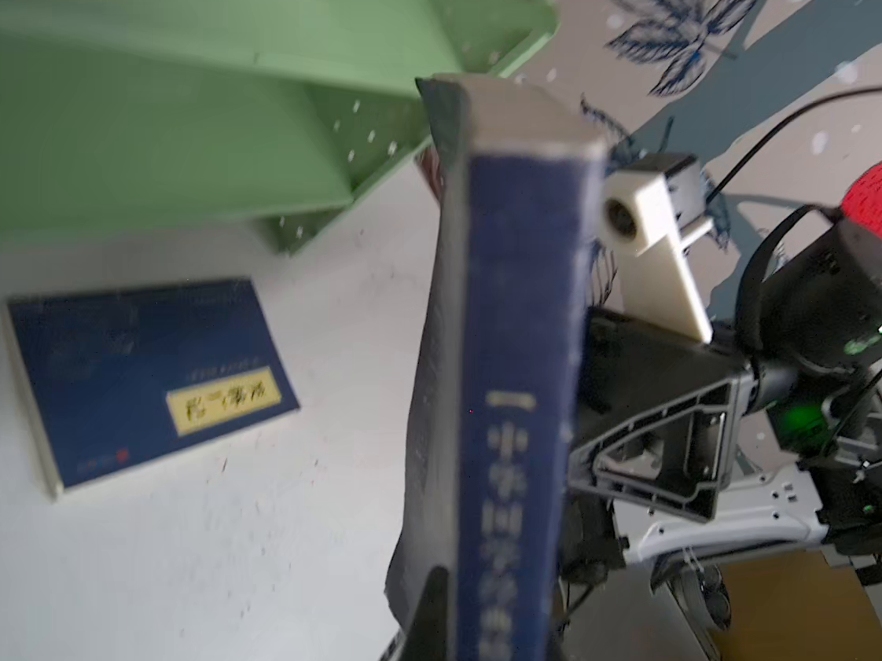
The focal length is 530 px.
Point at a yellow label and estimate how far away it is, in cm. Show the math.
Pixel: (220, 401)
Endpoints: (171, 415), (274, 381)
Span in the image = sqrt((274 - 171)**2 + (415 - 381)**2) = 108 px
Physical span ~ 8.7 cm
Depth = focal length * physical span / span in the image = 530 * 8.7 / 108 = 42.7 cm
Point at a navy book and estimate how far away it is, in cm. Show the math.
Pixel: (152, 368)
Endpoints: (118, 291), (176, 451)
Span in the image = sqrt((176 - 118)**2 + (451 - 291)**2) = 170 px
Physical span ~ 12.7 cm
Depth = focal length * physical span / span in the image = 530 * 12.7 / 170 = 39.6 cm
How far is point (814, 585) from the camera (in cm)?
83.2
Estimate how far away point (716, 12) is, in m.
0.67
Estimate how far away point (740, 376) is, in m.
0.22
